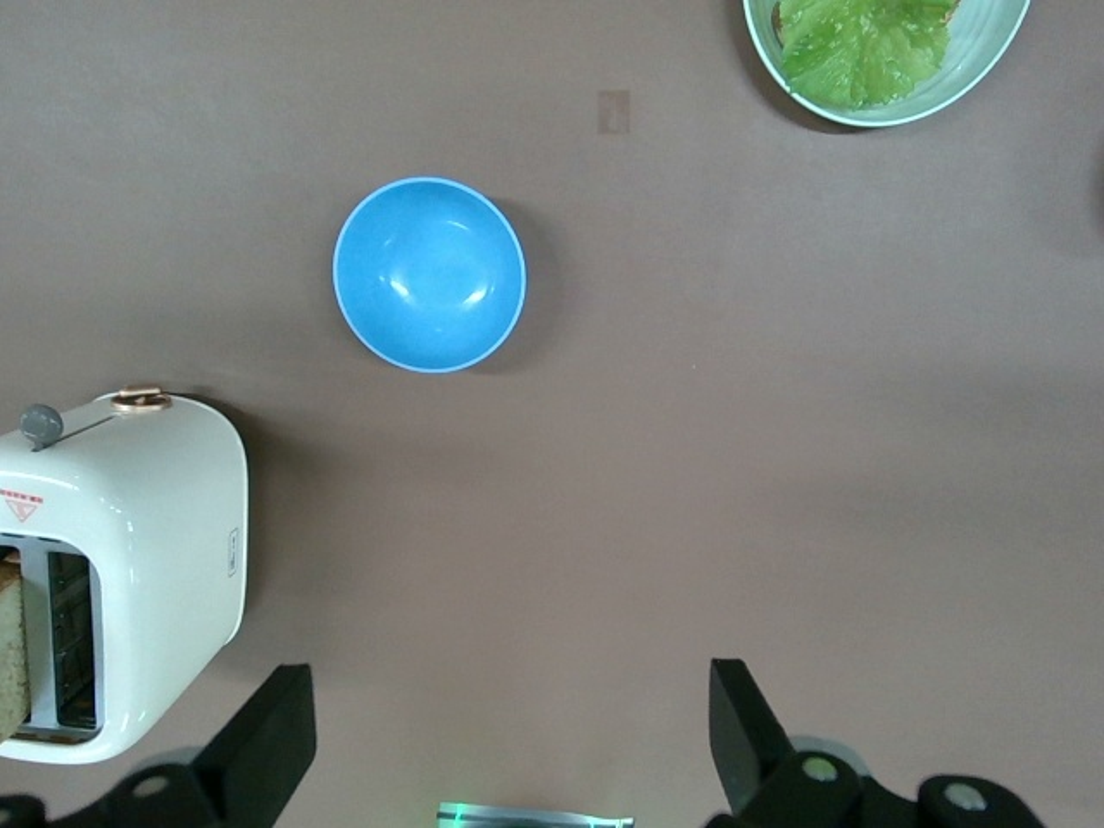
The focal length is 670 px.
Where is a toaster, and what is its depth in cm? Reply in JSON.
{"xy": [125, 490], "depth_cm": 40.9}
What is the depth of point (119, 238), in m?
0.513
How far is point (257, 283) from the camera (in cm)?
52.2
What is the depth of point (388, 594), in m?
0.594
